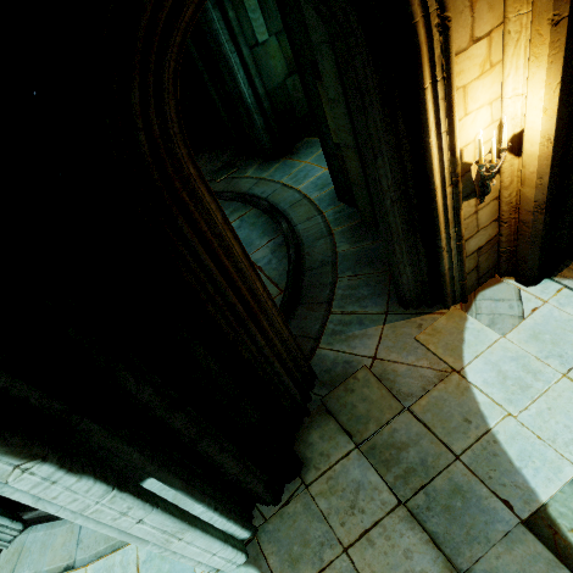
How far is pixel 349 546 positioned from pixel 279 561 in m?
0.80

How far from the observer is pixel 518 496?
3874mm

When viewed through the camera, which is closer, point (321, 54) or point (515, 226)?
point (515, 226)

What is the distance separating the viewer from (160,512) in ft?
10.5

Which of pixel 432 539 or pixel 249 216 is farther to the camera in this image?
pixel 249 216

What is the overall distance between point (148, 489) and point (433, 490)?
2.94 meters

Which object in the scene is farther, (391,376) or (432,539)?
(391,376)

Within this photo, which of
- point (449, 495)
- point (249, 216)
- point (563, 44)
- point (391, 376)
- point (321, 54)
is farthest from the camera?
point (249, 216)

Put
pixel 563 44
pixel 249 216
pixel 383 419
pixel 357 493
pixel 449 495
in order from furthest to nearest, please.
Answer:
pixel 249 216 → pixel 383 419 → pixel 357 493 → pixel 449 495 → pixel 563 44

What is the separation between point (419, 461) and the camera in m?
4.44

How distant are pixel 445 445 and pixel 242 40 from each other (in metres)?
9.49

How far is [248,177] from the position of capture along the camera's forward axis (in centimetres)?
1108

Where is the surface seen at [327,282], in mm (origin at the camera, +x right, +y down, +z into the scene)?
(739, -66, 7031)

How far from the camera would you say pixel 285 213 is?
907 centimetres

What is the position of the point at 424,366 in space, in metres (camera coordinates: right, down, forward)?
(1.87, 1.09, 5.24)

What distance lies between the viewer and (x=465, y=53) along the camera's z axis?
144 inches

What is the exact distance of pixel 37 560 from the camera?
17.3 ft

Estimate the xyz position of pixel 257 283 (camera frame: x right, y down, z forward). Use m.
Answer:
(-0.31, -0.03, 4.30)

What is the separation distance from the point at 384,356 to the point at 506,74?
3580mm

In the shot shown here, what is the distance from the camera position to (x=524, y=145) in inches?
167

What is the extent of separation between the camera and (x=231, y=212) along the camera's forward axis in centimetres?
1017

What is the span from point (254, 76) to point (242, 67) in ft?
1.25

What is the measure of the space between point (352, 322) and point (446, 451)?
2349mm
